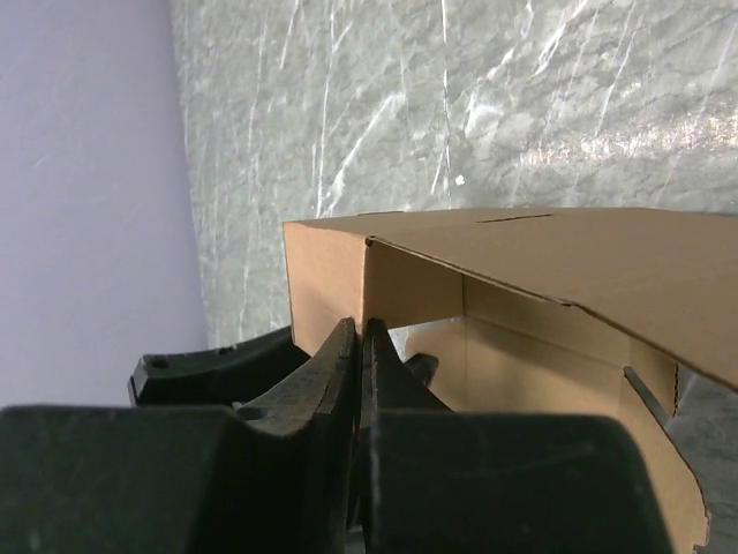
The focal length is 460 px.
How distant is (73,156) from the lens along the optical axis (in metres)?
0.590

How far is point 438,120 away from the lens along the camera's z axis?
0.258 meters

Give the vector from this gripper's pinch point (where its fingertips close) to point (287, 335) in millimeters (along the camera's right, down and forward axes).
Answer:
(-42, 13, 90)

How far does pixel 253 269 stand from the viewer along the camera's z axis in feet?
1.655

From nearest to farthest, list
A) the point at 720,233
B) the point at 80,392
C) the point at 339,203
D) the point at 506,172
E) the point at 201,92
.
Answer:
the point at 720,233, the point at 506,172, the point at 339,203, the point at 201,92, the point at 80,392

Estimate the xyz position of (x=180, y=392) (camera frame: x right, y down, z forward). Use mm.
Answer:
(-96, 58, 219)

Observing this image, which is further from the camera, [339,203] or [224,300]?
[224,300]

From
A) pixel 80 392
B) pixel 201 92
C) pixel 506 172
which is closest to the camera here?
pixel 506 172

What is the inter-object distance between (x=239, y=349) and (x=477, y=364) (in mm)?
129

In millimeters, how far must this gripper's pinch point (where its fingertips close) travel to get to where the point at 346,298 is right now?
13

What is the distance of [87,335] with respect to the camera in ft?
2.020

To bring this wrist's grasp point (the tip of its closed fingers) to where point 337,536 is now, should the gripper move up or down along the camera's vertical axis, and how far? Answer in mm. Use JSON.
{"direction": "down", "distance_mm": 28}

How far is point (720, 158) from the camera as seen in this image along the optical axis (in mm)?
157

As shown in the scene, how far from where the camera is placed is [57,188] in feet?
1.911

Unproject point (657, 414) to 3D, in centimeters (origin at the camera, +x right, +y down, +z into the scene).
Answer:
(11.5, 5.7, 18.4)

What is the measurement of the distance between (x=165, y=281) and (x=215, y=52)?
1.095ft

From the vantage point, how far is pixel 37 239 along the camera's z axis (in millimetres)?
574

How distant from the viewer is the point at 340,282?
0.517 feet

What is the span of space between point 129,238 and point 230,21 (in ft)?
1.108

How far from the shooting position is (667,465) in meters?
0.179

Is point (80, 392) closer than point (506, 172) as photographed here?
No

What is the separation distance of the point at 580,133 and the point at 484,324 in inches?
4.12

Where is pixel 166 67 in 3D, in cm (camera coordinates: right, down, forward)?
(-30.4, -29.8, 64.6)

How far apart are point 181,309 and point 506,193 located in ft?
1.943

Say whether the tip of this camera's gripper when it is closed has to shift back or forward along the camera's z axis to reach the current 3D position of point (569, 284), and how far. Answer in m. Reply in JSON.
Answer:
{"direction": "back", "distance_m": 0.055}

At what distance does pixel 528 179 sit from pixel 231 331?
47.4cm

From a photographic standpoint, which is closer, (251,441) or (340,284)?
(251,441)
